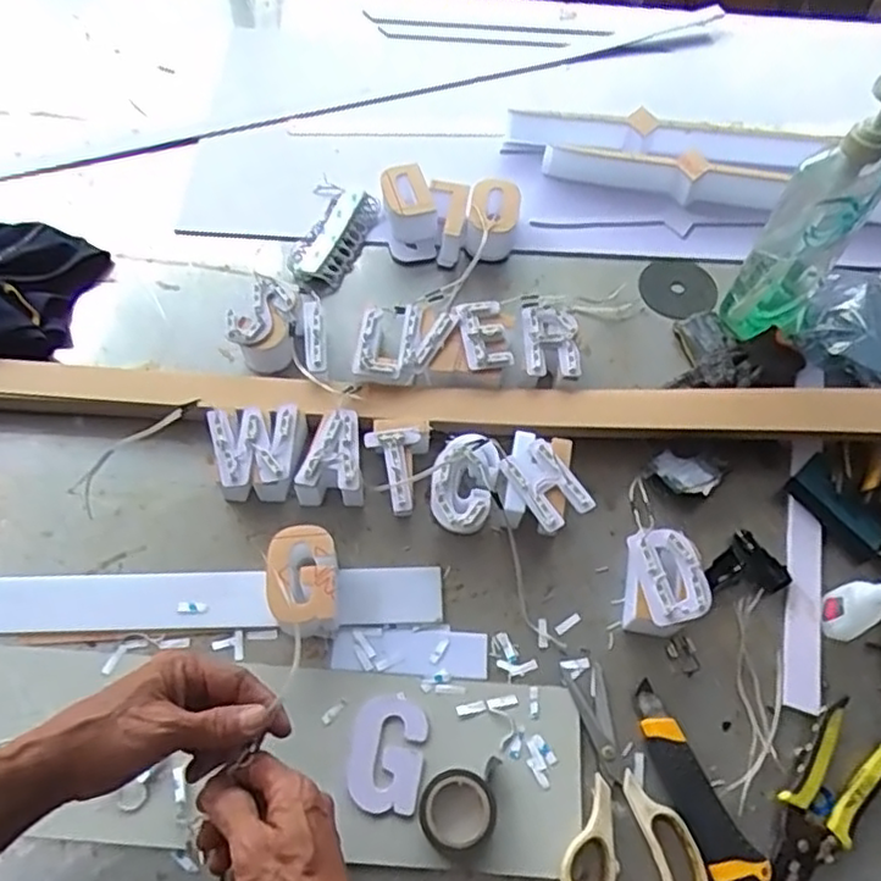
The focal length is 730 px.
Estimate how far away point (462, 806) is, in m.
0.55
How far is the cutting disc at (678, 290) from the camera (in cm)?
85.3
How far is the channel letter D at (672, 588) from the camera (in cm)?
64.8
